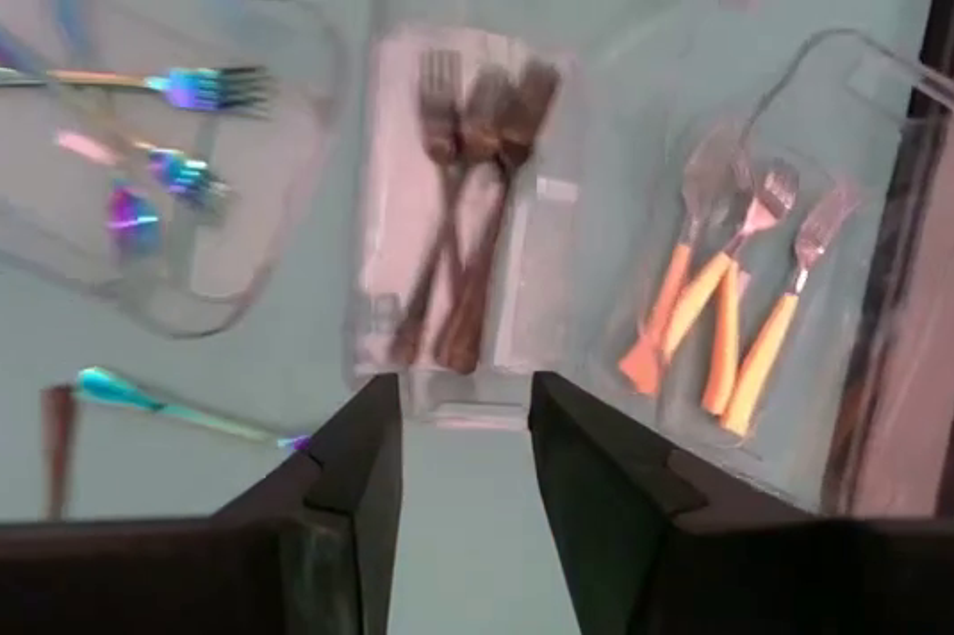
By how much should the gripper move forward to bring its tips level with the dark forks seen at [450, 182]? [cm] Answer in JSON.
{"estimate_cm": 30.2}
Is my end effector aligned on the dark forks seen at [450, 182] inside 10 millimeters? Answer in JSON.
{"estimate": false}
